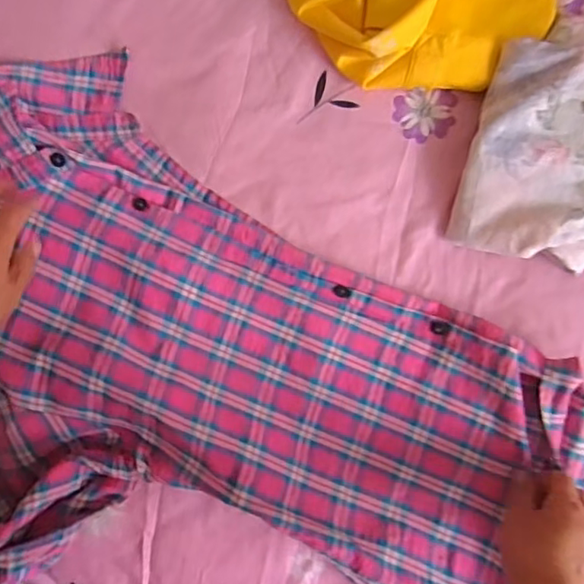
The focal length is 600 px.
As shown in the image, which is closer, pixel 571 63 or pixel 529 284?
pixel 571 63

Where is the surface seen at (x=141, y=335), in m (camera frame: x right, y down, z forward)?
(-0.135, 0.039, 0.533)

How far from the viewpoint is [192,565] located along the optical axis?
565mm

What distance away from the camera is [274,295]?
553 millimetres

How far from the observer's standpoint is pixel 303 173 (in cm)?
56.1

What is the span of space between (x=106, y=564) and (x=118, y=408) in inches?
6.42

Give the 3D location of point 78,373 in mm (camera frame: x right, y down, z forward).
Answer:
(-183, 69, 508)

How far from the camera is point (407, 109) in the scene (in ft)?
1.850

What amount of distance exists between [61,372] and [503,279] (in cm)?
41.2

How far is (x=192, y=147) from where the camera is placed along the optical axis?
1.826 feet

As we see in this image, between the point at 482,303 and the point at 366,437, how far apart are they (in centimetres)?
16.8

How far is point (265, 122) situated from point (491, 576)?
46.6cm

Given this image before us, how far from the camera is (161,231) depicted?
0.542 m

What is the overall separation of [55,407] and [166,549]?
17.1 cm

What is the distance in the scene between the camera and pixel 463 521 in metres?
0.564

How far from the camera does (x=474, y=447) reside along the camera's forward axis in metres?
0.561

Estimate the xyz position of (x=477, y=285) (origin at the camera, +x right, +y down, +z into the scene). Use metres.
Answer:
(0.178, -0.007, 0.577)

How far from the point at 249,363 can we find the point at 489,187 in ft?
0.895

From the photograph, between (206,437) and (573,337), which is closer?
(206,437)

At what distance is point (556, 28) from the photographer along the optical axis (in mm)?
554
